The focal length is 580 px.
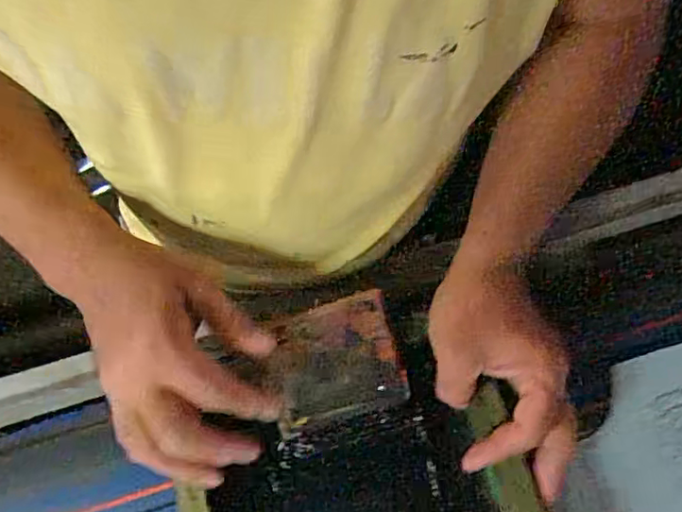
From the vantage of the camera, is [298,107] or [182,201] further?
[182,201]

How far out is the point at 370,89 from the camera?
337mm

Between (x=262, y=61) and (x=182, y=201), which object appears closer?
(x=262, y=61)

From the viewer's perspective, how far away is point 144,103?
0.332 metres

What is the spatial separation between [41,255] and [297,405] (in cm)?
21.2

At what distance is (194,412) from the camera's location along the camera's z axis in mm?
351

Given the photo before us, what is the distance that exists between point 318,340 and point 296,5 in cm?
22.7

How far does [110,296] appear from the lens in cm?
37.0

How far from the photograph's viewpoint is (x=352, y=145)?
0.373 metres

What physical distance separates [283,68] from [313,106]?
0.031 metres

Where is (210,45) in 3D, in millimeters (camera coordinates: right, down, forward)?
(-68, -110, 306)

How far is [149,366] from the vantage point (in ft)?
1.143

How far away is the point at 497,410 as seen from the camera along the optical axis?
415 mm

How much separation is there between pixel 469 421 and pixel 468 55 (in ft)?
0.839

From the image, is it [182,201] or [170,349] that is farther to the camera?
[182,201]

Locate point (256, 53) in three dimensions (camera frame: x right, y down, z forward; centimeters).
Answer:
(-4.5, -10.7, 31.0)

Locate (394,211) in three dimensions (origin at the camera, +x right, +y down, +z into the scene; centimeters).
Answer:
(4.0, -3.3, 43.4)

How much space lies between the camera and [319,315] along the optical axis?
41.4 centimetres

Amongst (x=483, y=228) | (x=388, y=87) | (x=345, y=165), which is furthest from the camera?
(x=483, y=228)

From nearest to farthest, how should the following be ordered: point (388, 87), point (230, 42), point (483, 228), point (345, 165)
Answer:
point (230, 42) → point (388, 87) → point (345, 165) → point (483, 228)

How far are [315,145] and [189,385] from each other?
0.546ft

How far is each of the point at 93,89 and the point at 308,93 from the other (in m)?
0.120

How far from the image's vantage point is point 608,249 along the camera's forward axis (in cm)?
55.2
